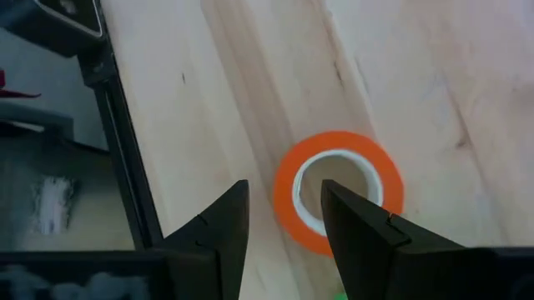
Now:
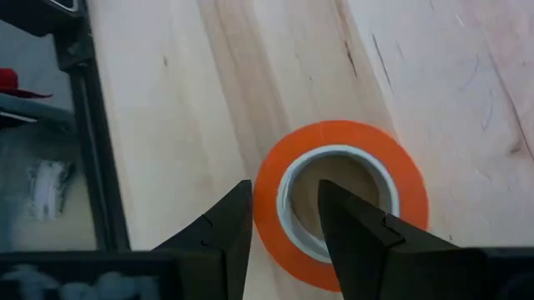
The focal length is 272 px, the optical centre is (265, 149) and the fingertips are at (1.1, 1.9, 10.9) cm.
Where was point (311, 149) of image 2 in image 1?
[314, 152]
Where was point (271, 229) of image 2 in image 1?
[287, 213]
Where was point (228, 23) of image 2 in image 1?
[237, 46]
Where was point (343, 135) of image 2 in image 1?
[339, 142]
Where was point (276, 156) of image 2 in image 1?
[290, 159]
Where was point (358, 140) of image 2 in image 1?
[350, 145]
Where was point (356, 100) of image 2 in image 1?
[345, 112]
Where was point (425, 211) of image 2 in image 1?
[401, 197]
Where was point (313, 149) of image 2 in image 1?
[316, 152]
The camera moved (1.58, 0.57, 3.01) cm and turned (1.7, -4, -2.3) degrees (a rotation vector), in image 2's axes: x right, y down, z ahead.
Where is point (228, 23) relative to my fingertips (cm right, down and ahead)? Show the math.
In image 1: (237, 46)
Lens distortion: small
Corrected for the turn = (237, 46) rotated by (-1.7, 4, 2.3) degrees = (260, 55)
Disparity in x = 260 - 228 = 32 px
Pixels from centre = 260 - 265 = -5 px
Depth = (focal length * move right - pixels from centre * move ahead) / disparity = (272 * 1.58 - (-5) * 3.01) / 32 = (429.76 - (-15.05)) / 32 = 444.81 / 32 = 13.9 cm
Right of the camera = (x - centre x) * depth / focal length = (228 - 265) * 13.9 / 272 = -1.9 cm
Down from the camera = (y - centre y) * depth / focal length = (23 - 149) * 13.9 / 272 = -6.4 cm
From the fingertips = (right, down, depth) - fingertips = (-1.9, -6.4, 13.9) - (1.1, 1.9, 10.9) = (-3.0, -8.3, 3.0) cm
Would closing now pinch that exact spot? no
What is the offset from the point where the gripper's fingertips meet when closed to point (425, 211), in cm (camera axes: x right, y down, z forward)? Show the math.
In image 1: (401, 197)
Lens distortion: small
Corrected for the turn = (401, 197) rotated by (-1.7, 4, 2.3) degrees = (424, 213)
Disparity in y = 213 - 211 = 2 px, too small to triangulate
Depth by eye ~ 9.9 cm
Right of the camera = (x - centre x) * depth / focal length = (425 - 265) * 9.9 / 272 = 5.8 cm
Down from the camera = (y - centre y) * depth / focal length = (211 - 149) * 9.9 / 272 = 2.3 cm
From the fingertips = (right, down, depth) - fingertips = (5.8, 2.3, 9.9) - (1.1, 1.9, 10.9) = (4.7, 0.4, -1.0) cm
Would closing now pinch that exact spot? maybe
